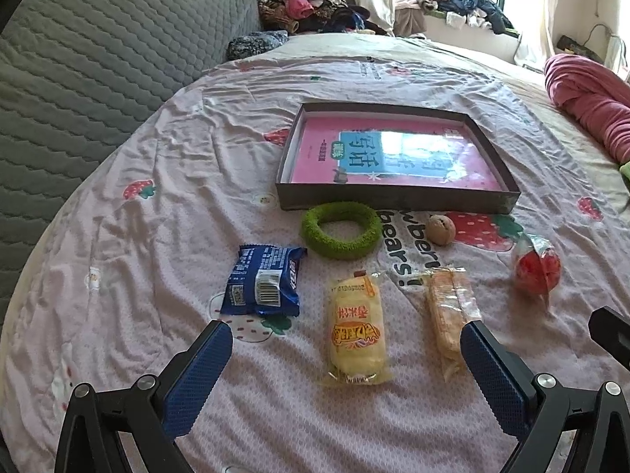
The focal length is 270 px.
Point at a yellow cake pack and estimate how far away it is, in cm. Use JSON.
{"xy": [356, 329], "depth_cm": 18.9}
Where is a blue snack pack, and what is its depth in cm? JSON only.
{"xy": [263, 280], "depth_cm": 21.8}
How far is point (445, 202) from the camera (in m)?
0.305
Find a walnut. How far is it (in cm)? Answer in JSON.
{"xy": [440, 229], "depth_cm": 26.7}
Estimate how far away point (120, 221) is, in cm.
27.8
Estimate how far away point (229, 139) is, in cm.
40.8
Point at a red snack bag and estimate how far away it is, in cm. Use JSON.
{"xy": [536, 269], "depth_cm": 19.7}
